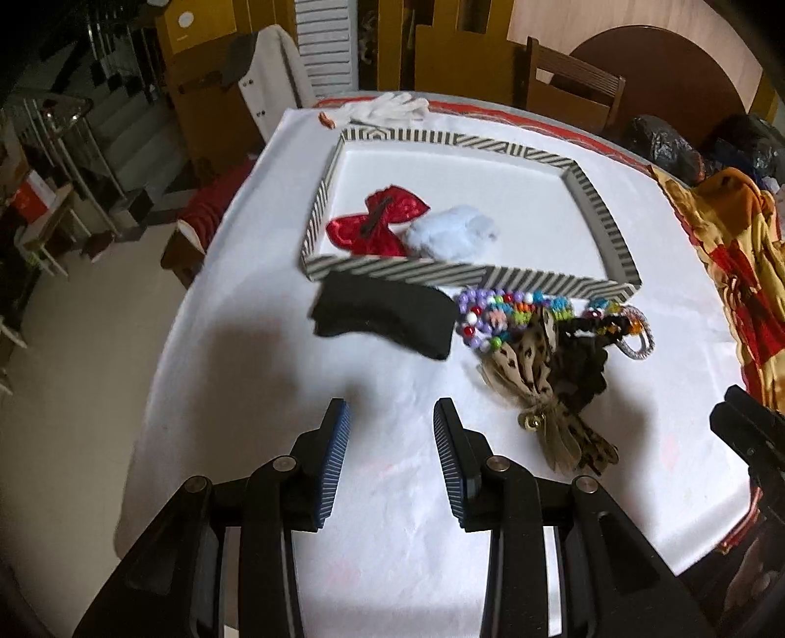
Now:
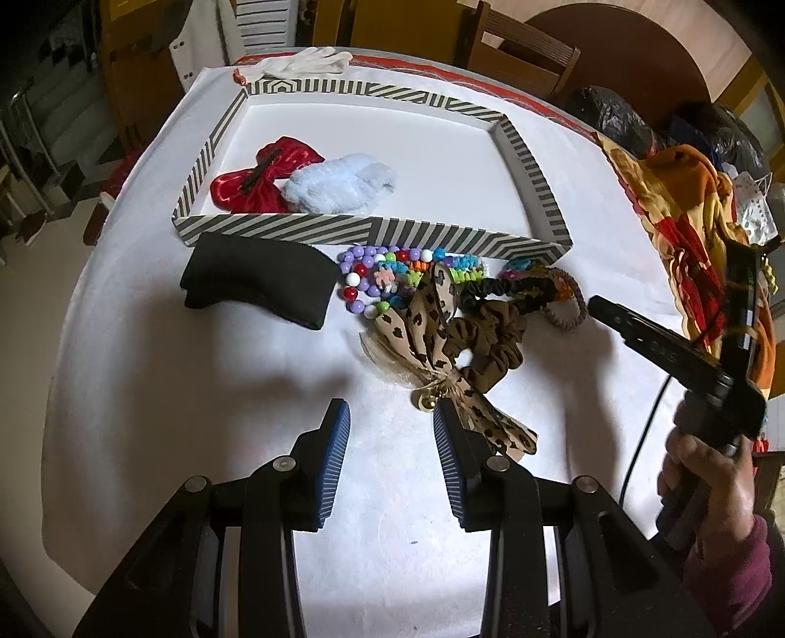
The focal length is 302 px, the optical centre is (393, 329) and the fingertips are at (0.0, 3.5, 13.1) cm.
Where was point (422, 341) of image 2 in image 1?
[530, 371]
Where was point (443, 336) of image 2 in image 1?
[549, 366]
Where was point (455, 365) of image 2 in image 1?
[555, 391]
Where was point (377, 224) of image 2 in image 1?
[489, 271]
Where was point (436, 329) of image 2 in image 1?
[544, 360]
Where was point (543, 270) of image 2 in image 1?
[619, 308]
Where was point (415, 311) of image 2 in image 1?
[526, 346]
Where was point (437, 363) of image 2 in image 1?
[542, 389]
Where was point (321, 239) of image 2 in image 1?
[440, 282]
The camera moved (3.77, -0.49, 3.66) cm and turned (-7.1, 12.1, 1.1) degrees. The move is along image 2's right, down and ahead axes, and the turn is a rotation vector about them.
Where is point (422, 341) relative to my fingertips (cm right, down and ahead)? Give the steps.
In image 1: (530, 371)
Lens distortion: too large to triangulate
Estimated depth ≈ 18.1 cm
Right of the camera = (x - centre x) × depth / focal length = (422 - 393) × 18.1 / 302 = 1.7 cm
Down from the camera = (y - centre y) × depth / focal length = (341 - 329) × 18.1 / 302 = 0.7 cm
From the fingertips = (right, down, depth) - fingertips = (1.7, 0.7, 18.1) - (0.0, 3.5, 13.1) = (1.7, -2.8, 5.0) cm
Between the fingers? no
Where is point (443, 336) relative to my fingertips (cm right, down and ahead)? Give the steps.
In image 1: (549, 366)
Lens distortion: too large to triangulate
Estimated depth ≈ 17.5 cm
Right of the camera = (x - centre x) × depth / focal length = (443 - 393) × 17.5 / 302 = 2.9 cm
Down from the camera = (y - centre y) × depth / focal length = (336 - 329) × 17.5 / 302 = 0.4 cm
From the fingertips = (right, down, depth) - fingertips = (2.9, 0.4, 17.5) - (0.0, 3.5, 13.1) = (2.9, -3.1, 4.4) cm
Between the fingers? no
